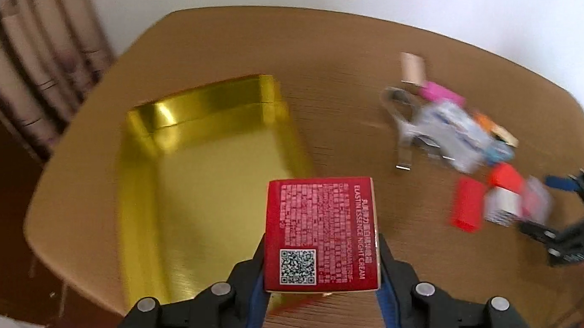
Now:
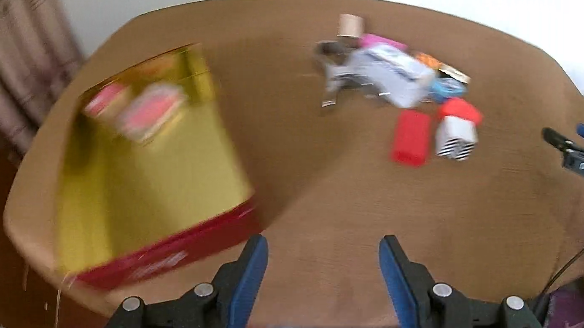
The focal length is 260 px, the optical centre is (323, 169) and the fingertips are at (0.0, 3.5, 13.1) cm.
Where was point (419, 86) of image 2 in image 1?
[478, 154]
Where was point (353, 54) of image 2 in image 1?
[422, 111]
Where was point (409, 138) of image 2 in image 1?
[466, 204]
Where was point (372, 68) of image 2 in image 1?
[440, 130]
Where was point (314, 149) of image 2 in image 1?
[387, 213]
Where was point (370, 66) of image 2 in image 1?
[438, 128]
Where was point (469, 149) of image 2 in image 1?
[514, 217]
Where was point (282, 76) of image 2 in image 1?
[351, 124]
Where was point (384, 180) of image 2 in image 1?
[443, 246]
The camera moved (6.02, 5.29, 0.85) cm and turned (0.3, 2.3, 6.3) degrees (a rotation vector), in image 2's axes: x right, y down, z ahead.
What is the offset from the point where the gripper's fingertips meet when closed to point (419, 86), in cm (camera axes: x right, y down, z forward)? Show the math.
Same point in image 1: (478, 154)
Lens distortion: large, but it mostly cancels out here
With the camera's turn undone = (478, 154) rotated by (-0.3, -2.3, -6.3) degrees = (462, 140)
Parallax in y = 140 - 86 = 54 px
Pixels from centre = 140 - 169 = -29 px
Depth = (focal length * move down - pixels from centre * move ahead) / parallax = (260 * 5.29 - (-29) * 0.85) / 54 = (1375.4 - (-24.65)) / 54 = 1400.05 / 54 = 25.9 cm
Right of the camera ≈ 10.4 cm
Down from the camera ≈ -9.0 cm
From the fingertips = (right, down, depth) - fingertips = (10.4, -9.0, 25.9) - (0.0, 3.5, 13.1) = (10.4, -12.5, 12.8) cm
If I closed now, would that point be between the fingertips? no
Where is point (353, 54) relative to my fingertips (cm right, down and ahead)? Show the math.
Same point in image 1: (422, 111)
Lens distortion: too large to triangulate
Depth ≈ 27.4 cm
Right of the camera ≈ 3.4 cm
Down from the camera ≈ -13.1 cm
From the fingertips = (right, down, depth) - fingertips = (3.4, -13.1, 27.4) - (0.0, 3.5, 13.1) = (3.4, -16.6, 14.3) cm
If I closed now, would that point be between the fingertips? no
